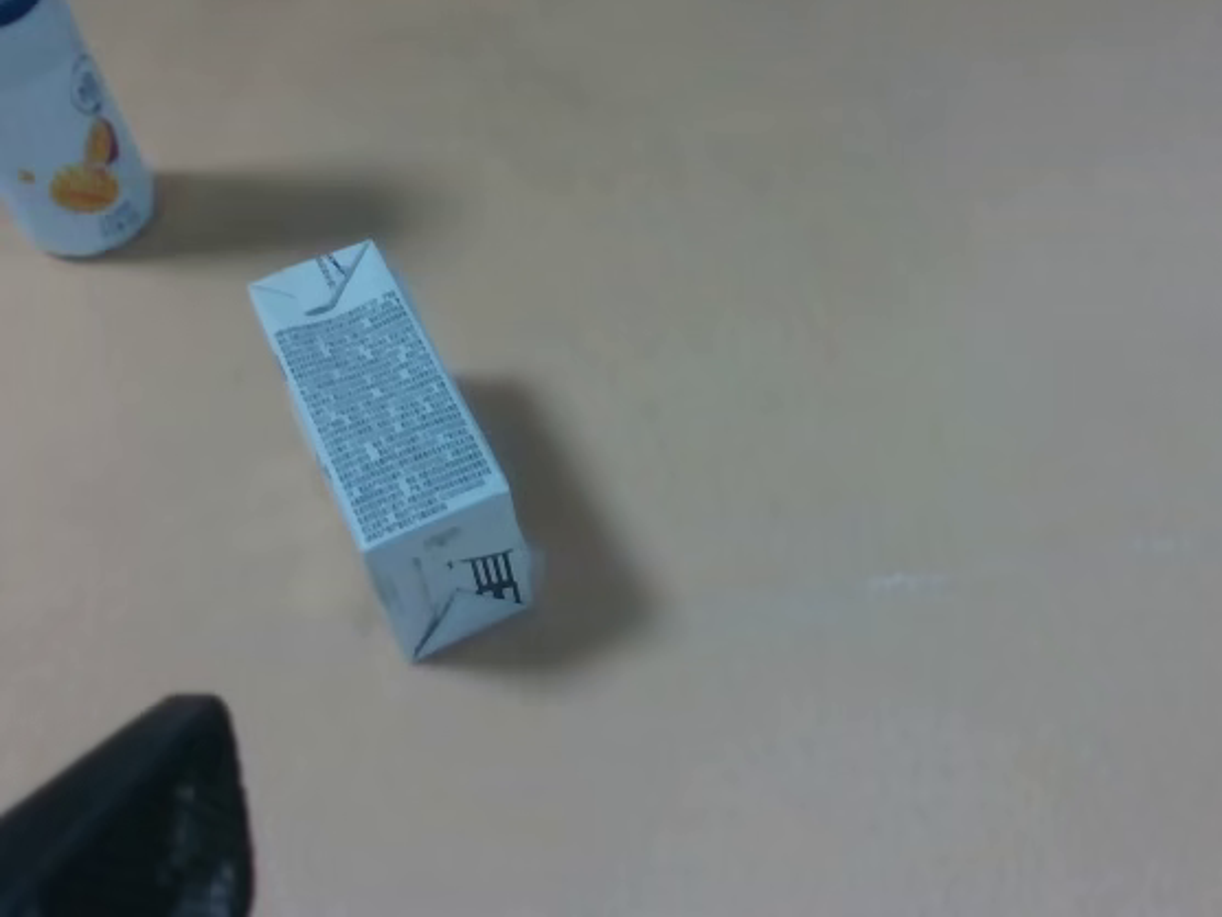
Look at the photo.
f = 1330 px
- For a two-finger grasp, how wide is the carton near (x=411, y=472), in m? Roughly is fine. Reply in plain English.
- The real-world width of the carton near (x=411, y=472) is close to 0.04 m.
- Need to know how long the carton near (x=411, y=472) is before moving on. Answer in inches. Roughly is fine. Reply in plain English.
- The longest visible dimension of the carton near (x=411, y=472) is 5 in.
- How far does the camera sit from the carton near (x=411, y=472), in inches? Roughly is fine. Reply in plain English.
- The distance from the camera to the carton near (x=411, y=472) is 14 in.
